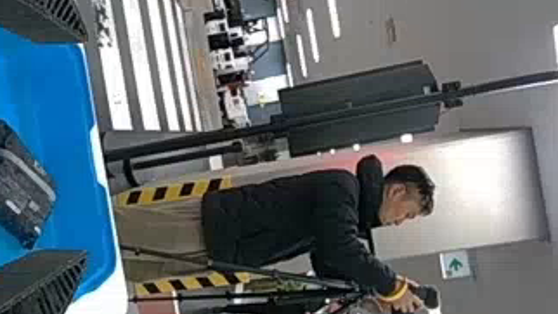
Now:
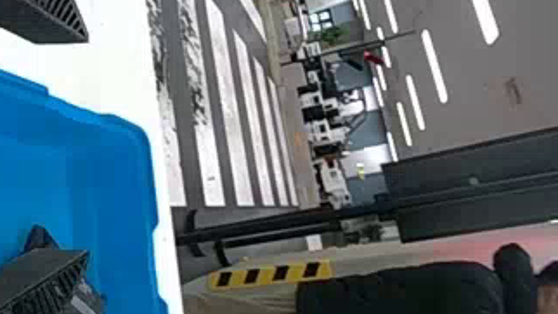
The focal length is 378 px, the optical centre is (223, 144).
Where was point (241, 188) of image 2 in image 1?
[148, 112]
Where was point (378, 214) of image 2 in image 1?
[273, 132]
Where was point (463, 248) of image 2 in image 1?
[336, 161]
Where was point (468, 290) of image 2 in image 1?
[336, 189]
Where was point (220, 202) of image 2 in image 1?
[128, 125]
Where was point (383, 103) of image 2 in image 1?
[285, 34]
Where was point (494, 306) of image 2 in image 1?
[352, 200]
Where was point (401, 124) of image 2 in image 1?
[299, 55]
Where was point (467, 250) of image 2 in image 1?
[338, 162]
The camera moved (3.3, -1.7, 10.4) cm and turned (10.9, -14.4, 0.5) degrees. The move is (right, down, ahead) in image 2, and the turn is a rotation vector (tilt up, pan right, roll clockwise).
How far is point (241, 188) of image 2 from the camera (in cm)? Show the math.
In image 1: (148, 112)
Lens distortion: small
With the camera's turn undone = (148, 112) rotated by (-10.9, 14.4, -0.5) degrees = (244, 185)
Shift in x = 244 - 241 = 3 px, too small to triangulate
Depth ≈ 361.2 cm
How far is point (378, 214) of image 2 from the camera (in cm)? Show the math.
In image 1: (273, 132)
Lens distortion: small
With the camera's turn undone = (273, 132) rotated by (-10.9, 14.4, -0.5) degrees = (377, 206)
Shift in y = 206 - 214 = -8 px, too small to triangulate
Depth ≈ 151.5 cm
